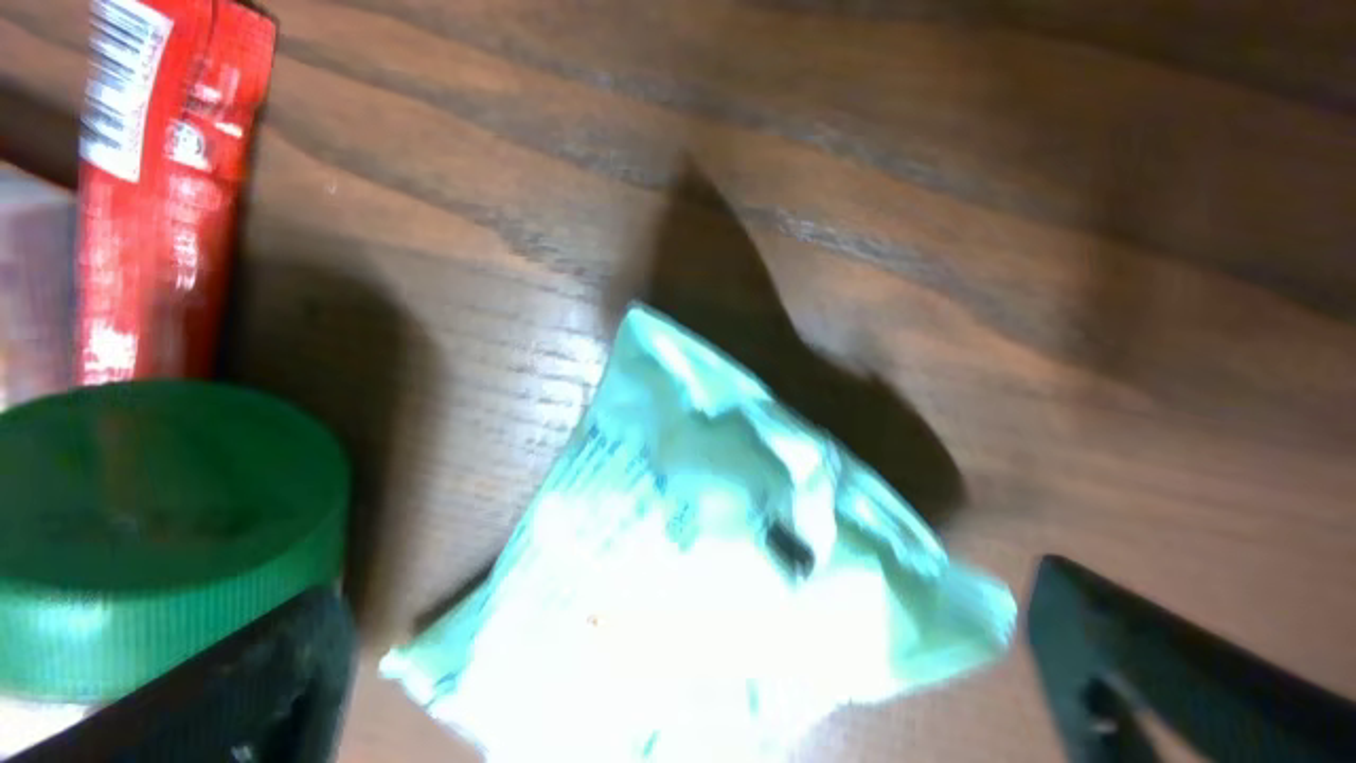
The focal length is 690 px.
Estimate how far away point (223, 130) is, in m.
0.134
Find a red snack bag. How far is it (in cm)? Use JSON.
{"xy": [181, 49], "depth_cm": 12.8}
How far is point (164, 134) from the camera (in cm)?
13.2
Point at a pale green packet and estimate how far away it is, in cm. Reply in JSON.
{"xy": [727, 592], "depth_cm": 10.1}
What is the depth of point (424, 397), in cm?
15.1
